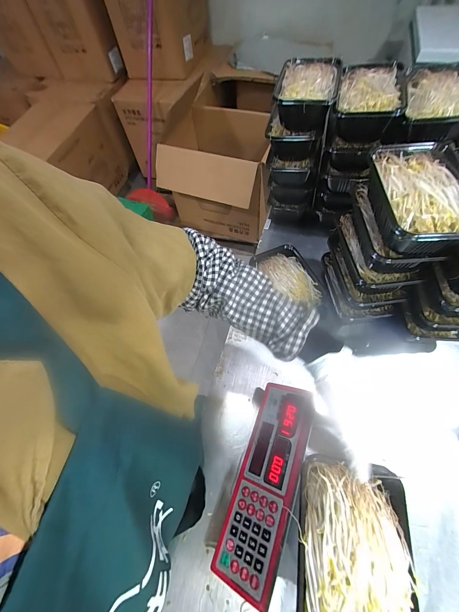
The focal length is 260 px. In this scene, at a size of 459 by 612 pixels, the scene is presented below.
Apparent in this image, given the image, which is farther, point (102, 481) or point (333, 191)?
point (333, 191)

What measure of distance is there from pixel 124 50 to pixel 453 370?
257.3 cm

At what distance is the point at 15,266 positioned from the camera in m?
0.146

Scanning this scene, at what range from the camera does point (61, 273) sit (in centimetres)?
15.7

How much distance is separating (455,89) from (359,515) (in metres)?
0.683

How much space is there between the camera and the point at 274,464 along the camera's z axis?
1.445ft

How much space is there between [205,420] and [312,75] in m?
0.724

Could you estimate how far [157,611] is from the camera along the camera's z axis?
193 millimetres

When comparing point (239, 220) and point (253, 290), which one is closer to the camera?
point (253, 290)

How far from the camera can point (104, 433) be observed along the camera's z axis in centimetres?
17.5

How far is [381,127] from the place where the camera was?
18.51 inches

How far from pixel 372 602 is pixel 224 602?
271 millimetres

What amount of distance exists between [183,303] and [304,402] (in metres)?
0.293

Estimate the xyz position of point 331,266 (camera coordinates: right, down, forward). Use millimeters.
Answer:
(242, -95, 631)

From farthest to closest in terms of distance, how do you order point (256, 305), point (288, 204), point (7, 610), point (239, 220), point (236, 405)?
point (239, 220), point (288, 204), point (236, 405), point (256, 305), point (7, 610)

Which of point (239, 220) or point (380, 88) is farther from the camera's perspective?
point (239, 220)

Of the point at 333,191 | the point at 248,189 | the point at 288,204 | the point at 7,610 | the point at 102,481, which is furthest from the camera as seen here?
the point at 248,189

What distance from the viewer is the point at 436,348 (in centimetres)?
57.0

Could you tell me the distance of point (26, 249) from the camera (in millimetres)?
145

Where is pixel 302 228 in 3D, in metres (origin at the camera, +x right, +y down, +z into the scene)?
(0.215, -0.228, 0.778)

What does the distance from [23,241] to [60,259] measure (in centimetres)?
1.9

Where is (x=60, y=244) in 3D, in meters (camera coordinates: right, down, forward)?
(-0.100, -0.036, 0.156)

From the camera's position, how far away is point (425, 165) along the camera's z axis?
14.93 inches
